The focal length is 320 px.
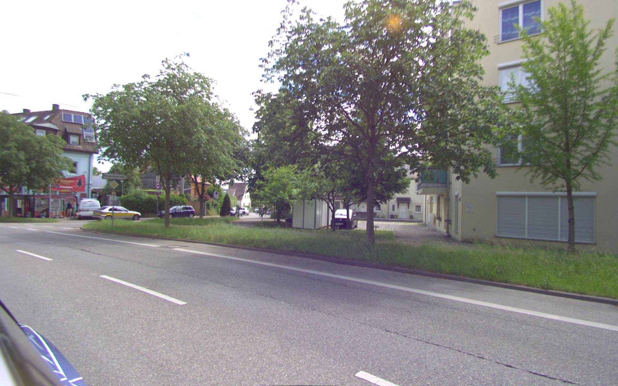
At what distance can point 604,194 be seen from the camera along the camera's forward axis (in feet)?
42.4

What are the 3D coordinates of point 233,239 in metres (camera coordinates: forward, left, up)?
(12.39, 2.71, -1.79)

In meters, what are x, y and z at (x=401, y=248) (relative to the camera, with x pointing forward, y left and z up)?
(10.28, -3.10, -1.75)

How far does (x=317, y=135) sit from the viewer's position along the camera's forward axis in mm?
12856

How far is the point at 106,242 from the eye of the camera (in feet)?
42.3

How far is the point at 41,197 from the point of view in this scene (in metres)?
33.5

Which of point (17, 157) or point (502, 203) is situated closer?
point (502, 203)

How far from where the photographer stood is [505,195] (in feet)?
48.8

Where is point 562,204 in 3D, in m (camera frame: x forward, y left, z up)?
(13.78, -11.09, -0.53)

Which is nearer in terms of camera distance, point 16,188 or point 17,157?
point 17,157

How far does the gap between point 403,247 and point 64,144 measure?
35.6 meters

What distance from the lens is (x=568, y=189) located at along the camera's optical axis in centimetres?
1121

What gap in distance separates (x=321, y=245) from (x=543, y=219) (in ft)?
34.6

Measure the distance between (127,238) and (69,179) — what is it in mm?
28666

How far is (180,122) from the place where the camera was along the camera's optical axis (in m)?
15.3

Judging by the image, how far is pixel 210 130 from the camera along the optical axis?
637 inches

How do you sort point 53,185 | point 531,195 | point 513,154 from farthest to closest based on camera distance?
point 53,185 → point 531,195 → point 513,154

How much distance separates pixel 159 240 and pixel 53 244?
3.66 meters

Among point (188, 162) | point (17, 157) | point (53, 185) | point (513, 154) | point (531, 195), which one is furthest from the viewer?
point (53, 185)

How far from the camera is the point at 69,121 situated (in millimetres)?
38956

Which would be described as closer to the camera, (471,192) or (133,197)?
(471,192)

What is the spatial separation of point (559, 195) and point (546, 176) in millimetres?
3140

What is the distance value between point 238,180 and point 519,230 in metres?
21.6
